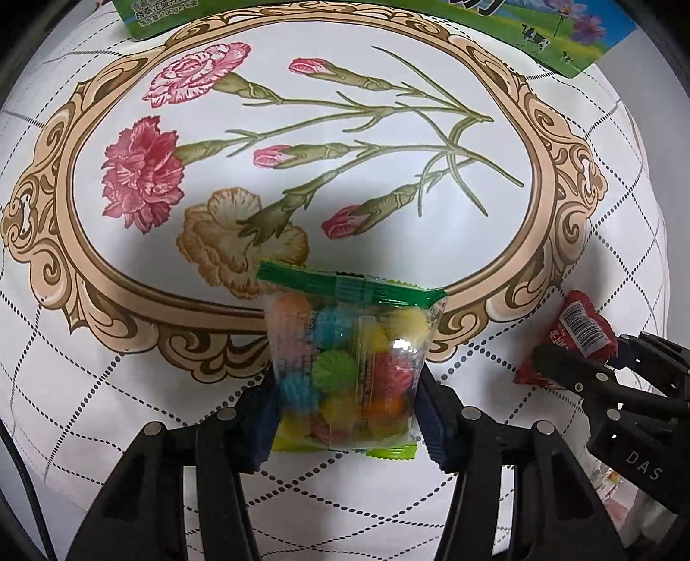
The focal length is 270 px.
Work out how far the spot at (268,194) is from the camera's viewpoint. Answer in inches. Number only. 3.5
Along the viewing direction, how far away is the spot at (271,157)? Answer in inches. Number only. 3.3
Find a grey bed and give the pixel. Not visible.
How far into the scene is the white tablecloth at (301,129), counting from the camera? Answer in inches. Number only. 3.3
